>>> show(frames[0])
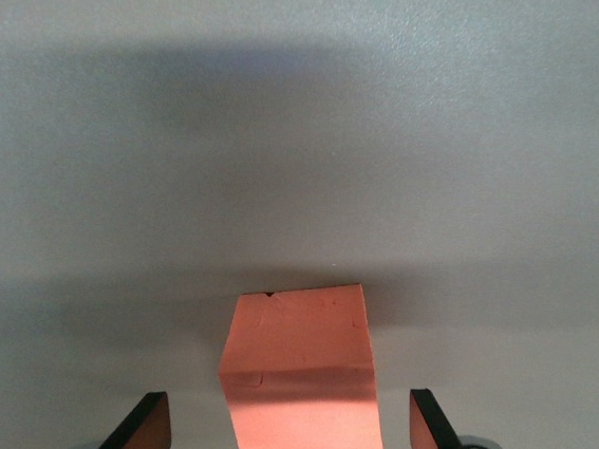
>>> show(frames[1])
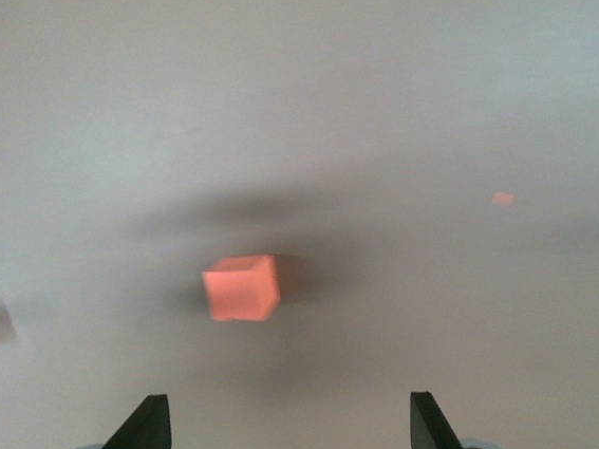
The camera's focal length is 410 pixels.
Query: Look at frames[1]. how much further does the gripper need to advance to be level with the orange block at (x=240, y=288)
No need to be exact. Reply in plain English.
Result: Close to 26 cm.
